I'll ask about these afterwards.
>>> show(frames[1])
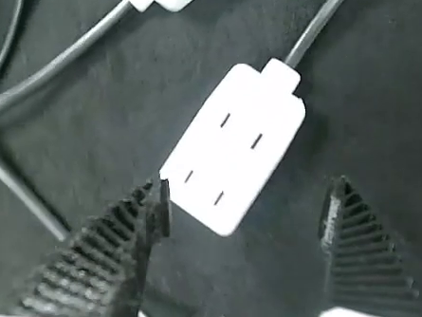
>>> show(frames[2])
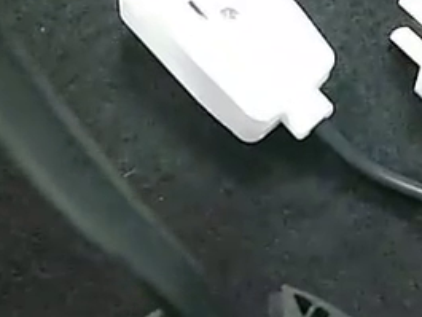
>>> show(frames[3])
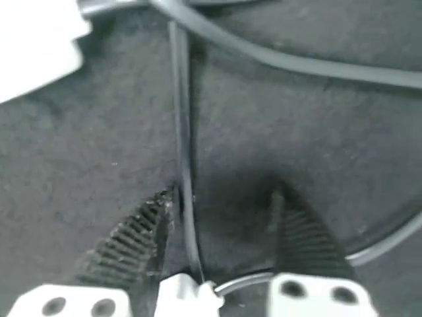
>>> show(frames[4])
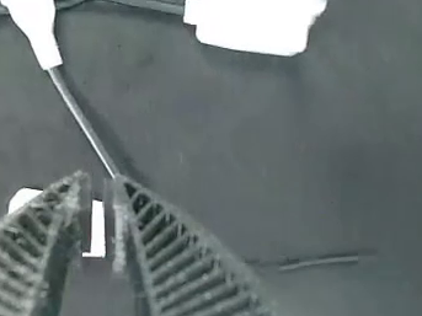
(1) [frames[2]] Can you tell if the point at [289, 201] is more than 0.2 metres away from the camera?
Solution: no
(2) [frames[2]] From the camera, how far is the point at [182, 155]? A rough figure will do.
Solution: Roughly 0.18 metres from the viewpoint.
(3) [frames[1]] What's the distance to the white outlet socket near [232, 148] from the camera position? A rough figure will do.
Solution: Around 0.14 metres.
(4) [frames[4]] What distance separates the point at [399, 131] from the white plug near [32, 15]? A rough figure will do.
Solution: Just about 0.20 metres.
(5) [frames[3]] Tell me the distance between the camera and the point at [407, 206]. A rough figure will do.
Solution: It's roughly 0.11 metres from the lens.
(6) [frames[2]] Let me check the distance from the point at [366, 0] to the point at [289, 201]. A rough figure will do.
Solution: Looks like 0.06 metres.
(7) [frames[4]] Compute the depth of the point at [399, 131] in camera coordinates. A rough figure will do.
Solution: It's 0.31 metres away.
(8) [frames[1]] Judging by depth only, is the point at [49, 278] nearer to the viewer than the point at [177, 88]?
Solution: yes
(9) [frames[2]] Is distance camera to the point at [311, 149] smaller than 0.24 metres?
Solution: yes
